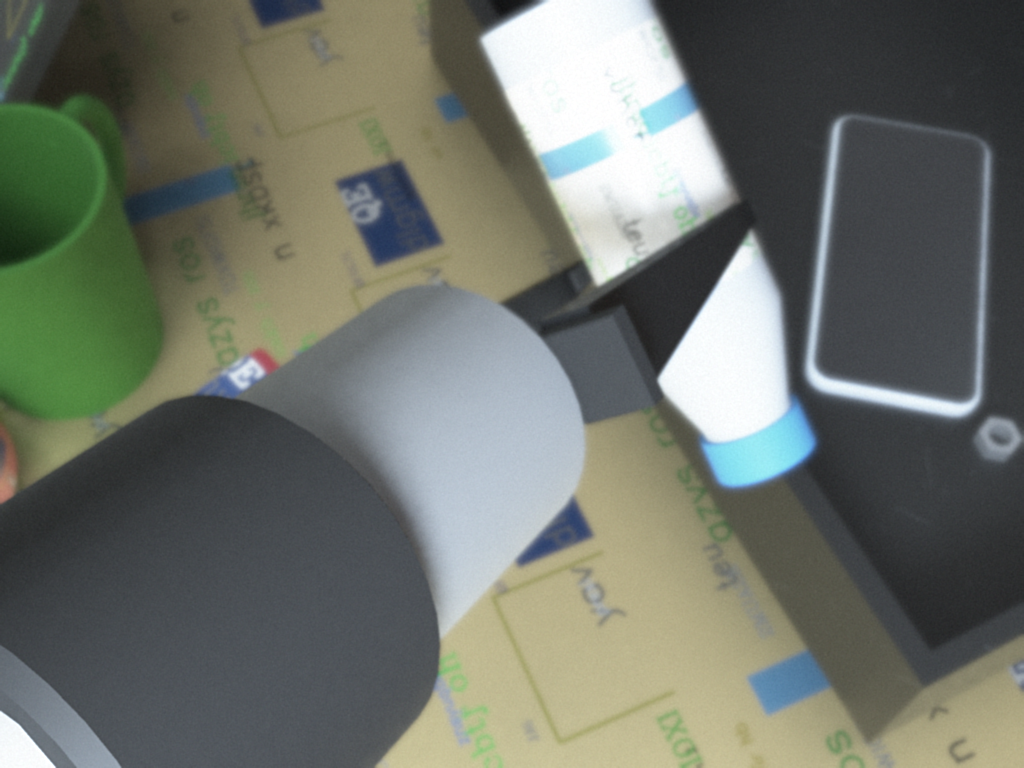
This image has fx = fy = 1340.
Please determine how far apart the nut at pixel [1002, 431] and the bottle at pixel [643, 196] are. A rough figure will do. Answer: Roughly 31 cm
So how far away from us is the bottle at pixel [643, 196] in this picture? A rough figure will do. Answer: Roughly 35 cm
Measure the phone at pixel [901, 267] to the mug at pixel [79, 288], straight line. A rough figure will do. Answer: Roughly 37 cm
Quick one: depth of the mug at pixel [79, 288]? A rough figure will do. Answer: Roughly 52 cm
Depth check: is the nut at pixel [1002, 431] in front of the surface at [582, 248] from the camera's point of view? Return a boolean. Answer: False
